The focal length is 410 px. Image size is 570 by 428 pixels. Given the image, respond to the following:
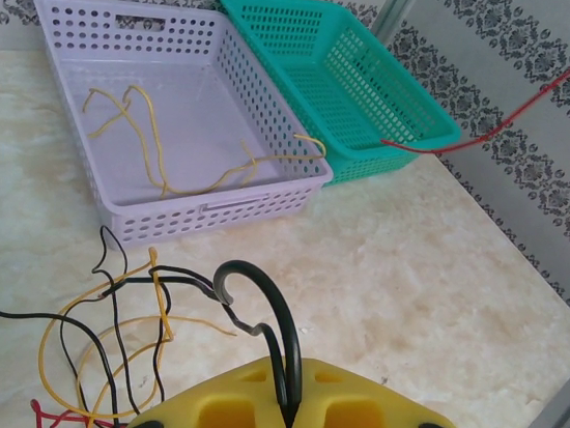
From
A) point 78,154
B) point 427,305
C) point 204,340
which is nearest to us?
point 204,340

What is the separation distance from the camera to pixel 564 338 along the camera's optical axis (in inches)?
22.46

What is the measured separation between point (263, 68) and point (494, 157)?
1.513 feet

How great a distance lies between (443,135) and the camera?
0.62 metres

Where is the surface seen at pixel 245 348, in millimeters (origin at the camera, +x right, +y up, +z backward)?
(-39, -132, -395)

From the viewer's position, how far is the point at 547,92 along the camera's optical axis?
0.66m

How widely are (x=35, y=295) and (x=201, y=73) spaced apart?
41.9 cm

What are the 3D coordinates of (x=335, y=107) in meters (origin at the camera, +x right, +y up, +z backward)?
(0.088, 0.186, -0.720)

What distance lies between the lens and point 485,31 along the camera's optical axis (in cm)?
71.3

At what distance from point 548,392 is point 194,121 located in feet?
1.91

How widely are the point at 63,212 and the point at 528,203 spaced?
718mm

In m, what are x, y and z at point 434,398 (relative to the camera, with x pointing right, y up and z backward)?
(0.164, -0.202, -0.435)

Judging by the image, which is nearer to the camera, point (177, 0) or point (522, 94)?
point (177, 0)

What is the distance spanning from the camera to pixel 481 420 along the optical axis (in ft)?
1.44

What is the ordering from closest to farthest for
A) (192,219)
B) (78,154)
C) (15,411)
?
1. (15,411)
2. (192,219)
3. (78,154)

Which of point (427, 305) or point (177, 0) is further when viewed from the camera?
point (177, 0)

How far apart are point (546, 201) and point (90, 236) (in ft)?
2.29

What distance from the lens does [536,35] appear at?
65.2 cm

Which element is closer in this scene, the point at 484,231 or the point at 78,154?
the point at 78,154

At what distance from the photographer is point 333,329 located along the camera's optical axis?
0.45 m

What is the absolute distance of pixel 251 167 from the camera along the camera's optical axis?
553 mm

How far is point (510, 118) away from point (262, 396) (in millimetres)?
774

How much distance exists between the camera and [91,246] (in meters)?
0.40
